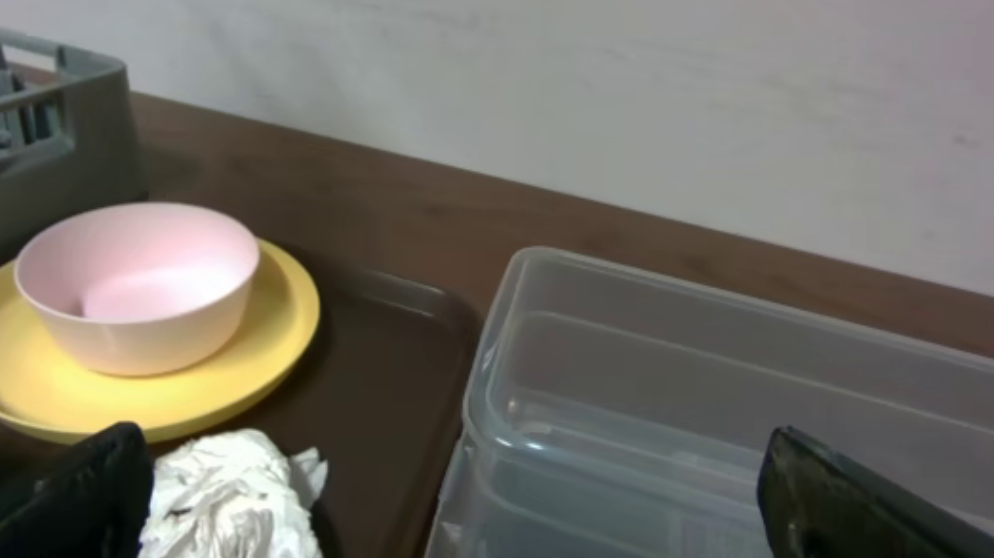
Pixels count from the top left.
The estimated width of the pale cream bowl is 10.6 cm.
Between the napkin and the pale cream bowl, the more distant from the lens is the pale cream bowl.
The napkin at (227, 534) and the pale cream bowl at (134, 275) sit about 19.6 cm from each other.
